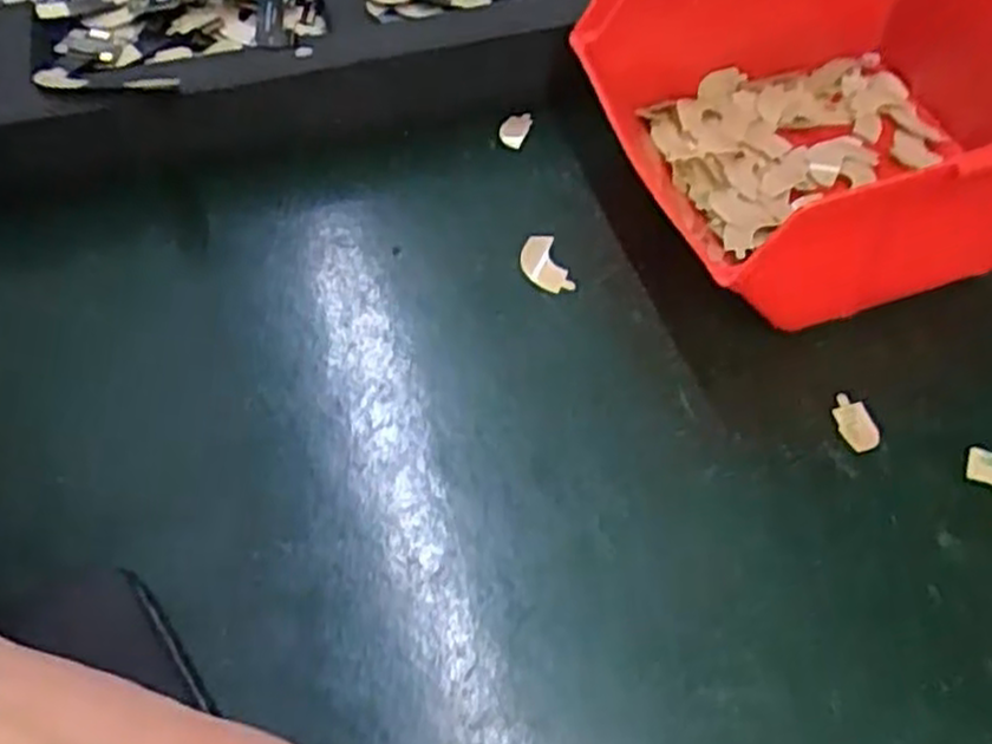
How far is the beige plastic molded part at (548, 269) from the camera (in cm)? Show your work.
Edges: (529, 236), (557, 294)
Physical span ≈ 2.1 cm
Span in pixels = √((557 − 529)² + (294 − 236)²) = 64 px
Focal length ≈ 910 px
Distance = focal length × physical span ÷ span in pixels = 910 × 2.1 ÷ 64 = 29.9 cm
